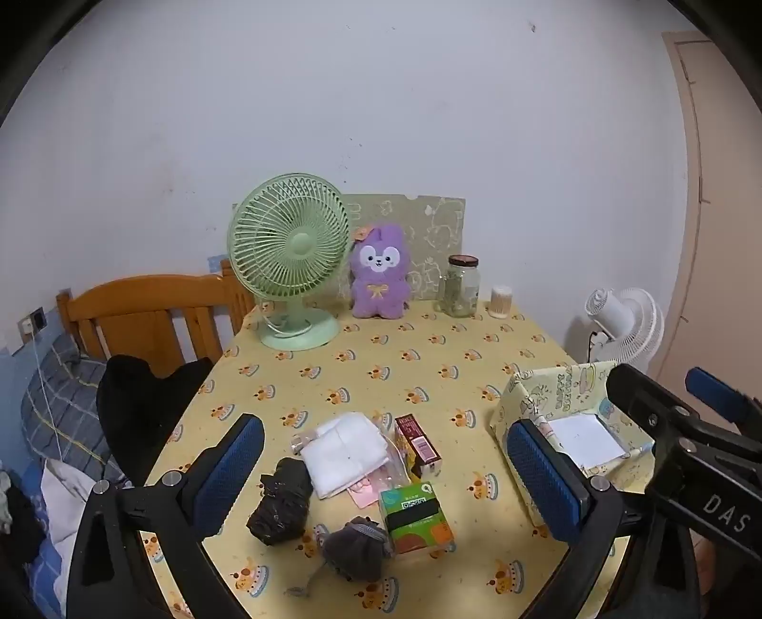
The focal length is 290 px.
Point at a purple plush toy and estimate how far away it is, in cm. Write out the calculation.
Location: (379, 261)
Edge pixels: (352, 272), (407, 271)
Apparent size = sqrt((407 - 352)^2 + (272 - 271)^2) = 55 px
Actual size ≈ 12.6 cm
Depth = focal length * actual size / apparent size = 290 * 12.6 / 55 = 66.4 cm
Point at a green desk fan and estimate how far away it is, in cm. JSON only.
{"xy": [289, 231], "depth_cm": 41.5}
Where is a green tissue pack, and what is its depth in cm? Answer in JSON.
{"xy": [411, 512], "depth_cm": 23.6}
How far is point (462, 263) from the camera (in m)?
0.64
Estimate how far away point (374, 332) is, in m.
0.62
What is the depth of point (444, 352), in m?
0.55
